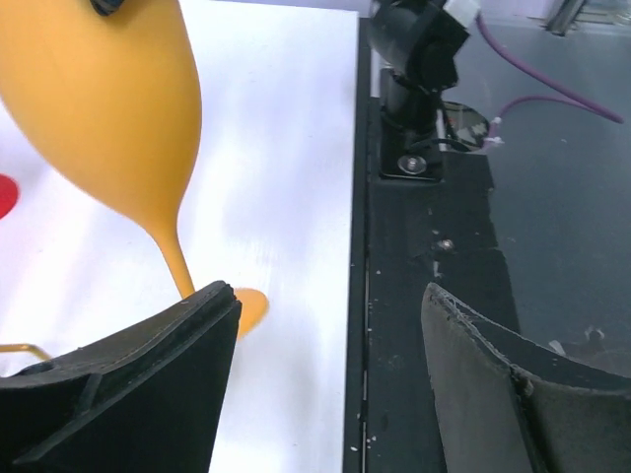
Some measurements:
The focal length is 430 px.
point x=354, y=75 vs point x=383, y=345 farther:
point x=354, y=75
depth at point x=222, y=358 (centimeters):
13.3
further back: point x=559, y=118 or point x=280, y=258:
point x=559, y=118
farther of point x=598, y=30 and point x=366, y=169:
point x=598, y=30
